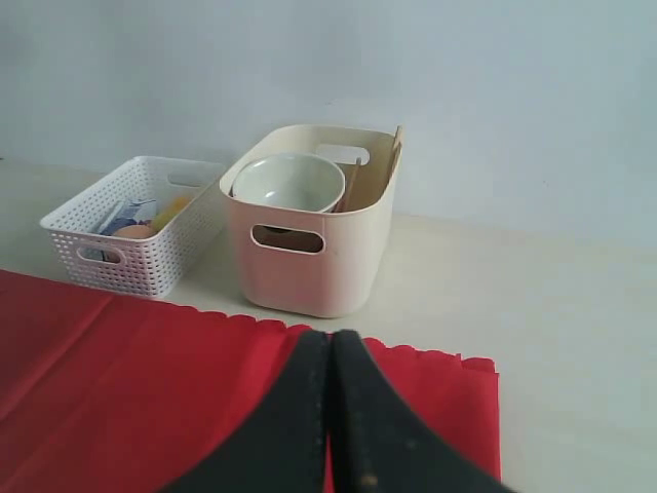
The estimated depth of the spot at 60,253 from the camera is 0.59 m.
Going straight from the spot at 645,388 to the spot at 138,450 covers 0.47 m.
From where the picture was taken, the spot at 238,421 is about 0.45 m away.
The spot at 645,388 has a depth from the camera of 0.49 m.
The image puts the spot at 621,401 at a depth of 0.47 m.
The depth of the spot at 138,450 is 0.42 m.
In camera coordinates, the spot at 140,320 has a depth of 0.56 m.
The distance from the camera to the spot at 432,203 comes out to 0.76 m.
